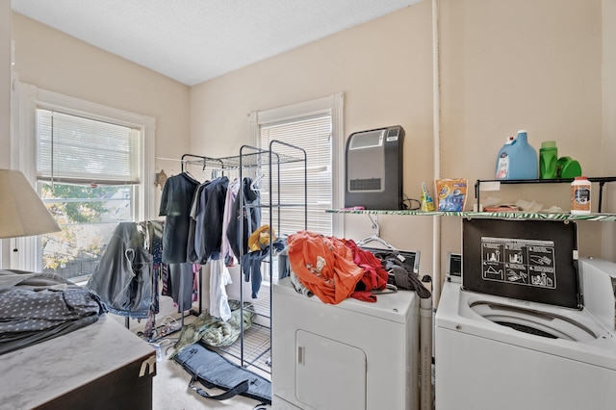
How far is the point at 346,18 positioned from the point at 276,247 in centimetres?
195

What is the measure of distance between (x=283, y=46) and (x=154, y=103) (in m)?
1.63

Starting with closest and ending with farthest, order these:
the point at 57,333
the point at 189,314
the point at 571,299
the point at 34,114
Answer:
the point at 57,333, the point at 571,299, the point at 34,114, the point at 189,314

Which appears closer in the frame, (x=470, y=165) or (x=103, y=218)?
(x=470, y=165)

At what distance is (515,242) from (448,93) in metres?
1.08

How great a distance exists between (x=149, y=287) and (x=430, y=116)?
281 centimetres

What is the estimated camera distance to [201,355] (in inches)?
89.1

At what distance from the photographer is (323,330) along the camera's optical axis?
1339 mm

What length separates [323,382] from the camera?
1335mm

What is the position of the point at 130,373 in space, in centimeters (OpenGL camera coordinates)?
(-63, -60, -91)

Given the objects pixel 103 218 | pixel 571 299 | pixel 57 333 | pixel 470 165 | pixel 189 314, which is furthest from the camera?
pixel 189 314

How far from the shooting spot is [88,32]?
86.9 inches

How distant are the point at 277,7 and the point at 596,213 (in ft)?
7.87

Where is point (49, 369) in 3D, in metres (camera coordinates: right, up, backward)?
(-0.88, -0.56, -0.87)

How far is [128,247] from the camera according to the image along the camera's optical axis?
7.63 feet

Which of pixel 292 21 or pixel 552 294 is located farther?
pixel 292 21

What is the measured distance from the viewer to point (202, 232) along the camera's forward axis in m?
2.18

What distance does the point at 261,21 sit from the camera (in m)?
2.08

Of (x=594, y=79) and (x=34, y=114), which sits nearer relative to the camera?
(x=594, y=79)

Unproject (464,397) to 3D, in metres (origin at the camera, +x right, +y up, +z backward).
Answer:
(0.65, -0.80, -1.06)

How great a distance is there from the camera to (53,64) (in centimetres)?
217

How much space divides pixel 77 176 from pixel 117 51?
50.5 inches

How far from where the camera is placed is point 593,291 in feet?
3.85
